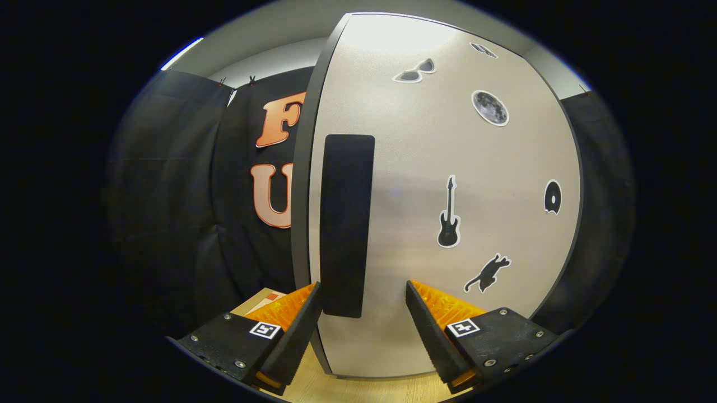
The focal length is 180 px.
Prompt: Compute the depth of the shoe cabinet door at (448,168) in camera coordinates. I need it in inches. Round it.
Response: around 6 in

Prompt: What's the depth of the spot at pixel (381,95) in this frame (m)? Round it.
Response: around 0.14 m

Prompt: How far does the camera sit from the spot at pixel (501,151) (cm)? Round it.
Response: around 14 cm

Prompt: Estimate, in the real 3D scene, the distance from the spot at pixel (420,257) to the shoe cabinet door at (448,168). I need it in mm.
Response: around 93 mm

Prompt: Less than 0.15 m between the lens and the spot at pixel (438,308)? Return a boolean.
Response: true

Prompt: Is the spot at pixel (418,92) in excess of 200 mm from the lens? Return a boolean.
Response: false

